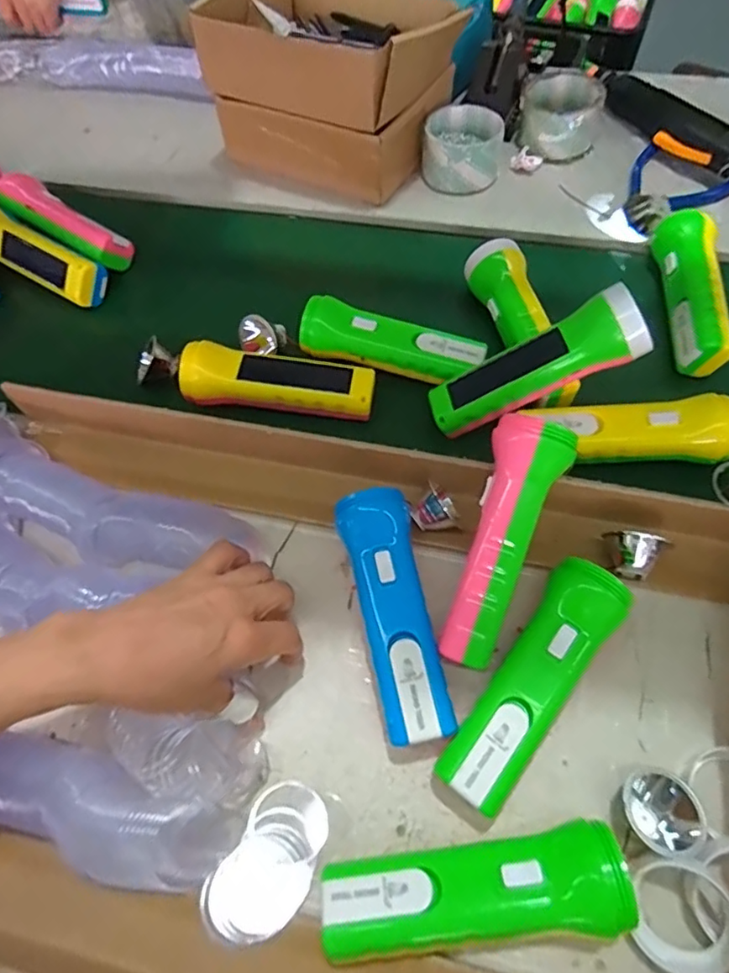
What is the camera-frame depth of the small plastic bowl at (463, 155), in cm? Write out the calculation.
Edge pixels: (463, 104), (463, 196)
Actual span across the line of sight ≈ 10.0 cm
Span in pixels = 196 − 104 = 92 px
Focal length ≈ 570 px
Depth = focal length × actual span / span in pixels = 570 × 10.0 / 92 = 62.0 cm
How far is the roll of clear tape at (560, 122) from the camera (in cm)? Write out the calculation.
Edge pixels: (560, 69), (560, 164)
Actual span across the line of sight ≈ 10.6 cm
Span in pixels = 164 − 69 = 95 px
Depth = focal length × actual span / span in pixels = 570 × 10.6 / 95 = 63.6 cm
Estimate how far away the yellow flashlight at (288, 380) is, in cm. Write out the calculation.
Edge pixels: (176, 369), (372, 398)
Actual span across the line of sight ≈ 16.3 cm
Span in pixels = √((372 − 176)² + (398 − 369)²) = 198 px
Depth = focal length × actual span / span in pixels = 570 × 16.3 / 198 = 46.9 cm
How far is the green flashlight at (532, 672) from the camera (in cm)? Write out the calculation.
Edge pixels: (605, 569), (457, 796)
Actual span across the line of sight ≈ 16.7 cm
Span in pixels = √((605 − 457)² + (796 − 569)²) = 271 px
Depth = focal length × actual span / span in pixels = 570 × 16.7 / 271 = 35.1 cm
